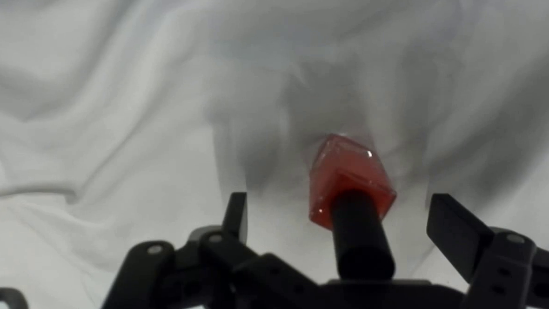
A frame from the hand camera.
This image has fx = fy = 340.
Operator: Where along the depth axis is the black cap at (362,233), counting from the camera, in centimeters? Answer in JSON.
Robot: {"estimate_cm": 10.8}
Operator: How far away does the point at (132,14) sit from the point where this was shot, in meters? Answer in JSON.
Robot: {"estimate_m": 0.153}
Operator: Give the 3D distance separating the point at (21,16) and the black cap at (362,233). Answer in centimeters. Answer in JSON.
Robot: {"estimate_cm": 17.7}
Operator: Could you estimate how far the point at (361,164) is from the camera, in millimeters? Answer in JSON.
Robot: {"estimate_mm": 144}
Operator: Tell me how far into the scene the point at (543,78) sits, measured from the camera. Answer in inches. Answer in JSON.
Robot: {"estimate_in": 5.8}
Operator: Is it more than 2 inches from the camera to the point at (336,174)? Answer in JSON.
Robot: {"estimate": true}
